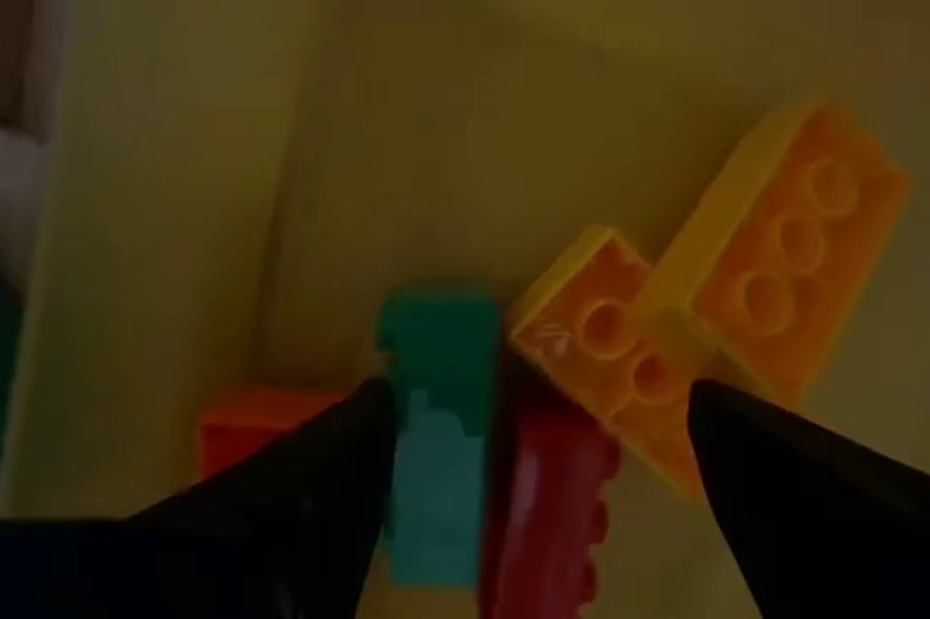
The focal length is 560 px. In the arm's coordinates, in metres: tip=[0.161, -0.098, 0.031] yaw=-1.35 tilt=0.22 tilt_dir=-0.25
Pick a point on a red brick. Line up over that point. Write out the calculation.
Red brick: at (550, 500)
Where the gripper would land: (536, 386)
Error right in the image ~ 0.002 m
Error up in the image ~ -0.023 m
Image right, in the arm's axes = (cos(yaw), sin(yaw)) = (cos(-1.35), sin(-1.35)) = (0.219, -0.976)
Image up, in the arm's axes = (-sin(yaw), cos(yaw)) = (0.976, 0.219)
Move = error right * image right + error up * image up = 0.002 * (0.219, -0.976) + (-0.023) * (0.976, 0.219) = (-0.022, -0.007) m
New position = tip + move = (0.161, -0.098) + (-0.022, -0.007) = (0.139, -0.105) m
Distance to move = sqrt((-0.022)**2 + (-0.007)**2) = 0.023 m
Lined up before moving (within 0.02 m)? 0.023 >= 0.02, so no
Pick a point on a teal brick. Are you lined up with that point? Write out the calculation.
Teal brick: at (438, 430)
Where the gripper would land: (536, 386)
Error right in the image ~ -0.021 m
Error up in the image ~ -0.004 m
Image right, in the arm's axes = (cos(yaw), sin(yaw)) = (cos(-1.35), sin(-1.35)) = (0.219, -0.976)
Image up, in the arm's axes = (-sin(yaw), cos(yaw)) = (0.976, 0.219)
Move = error right * image right + error up * image up = -0.021 * (0.219, -0.976) + (-0.004) * (0.976, 0.219) = (-0.009, 0.020) m
New position = tip + move = (0.161, -0.098) + (-0.009, 0.020) = (0.152, -0.078) m
Distance to move = sqrt((-0.009)**2 + 0.020**2) = 0.022 m
Lined up (within 0.02 m)? 0.022 >= 0.02, so no
